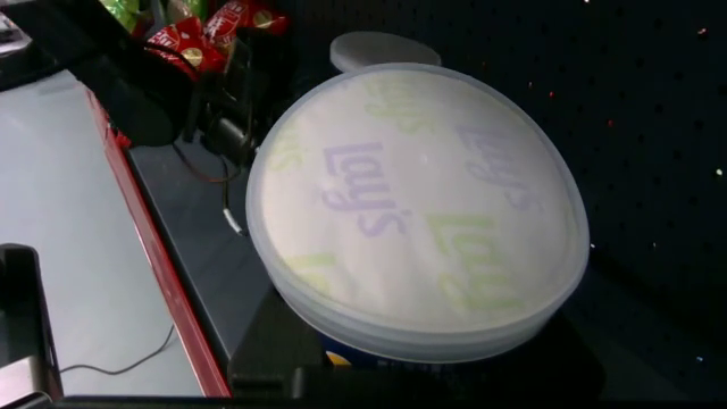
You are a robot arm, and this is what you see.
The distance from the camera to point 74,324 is 137.7 cm.
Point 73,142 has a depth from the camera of 210.0 cm.
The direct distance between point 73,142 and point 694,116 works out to 264.2 cm.
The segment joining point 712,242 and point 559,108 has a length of 14.6 cm.
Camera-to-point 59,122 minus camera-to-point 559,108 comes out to 193.4 cm.
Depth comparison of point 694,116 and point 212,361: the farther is point 212,361.
